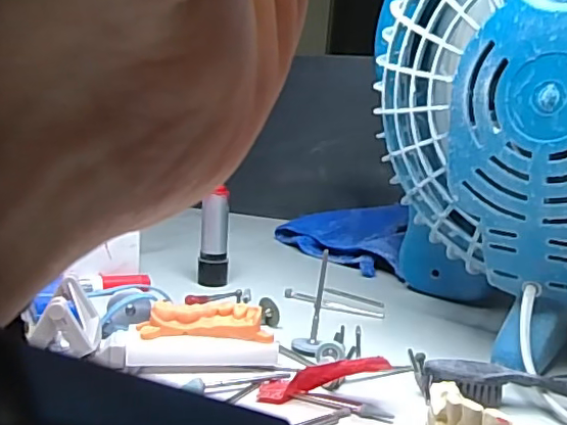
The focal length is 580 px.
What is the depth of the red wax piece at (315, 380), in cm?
22.7
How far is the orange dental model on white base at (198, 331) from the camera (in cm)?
24.5
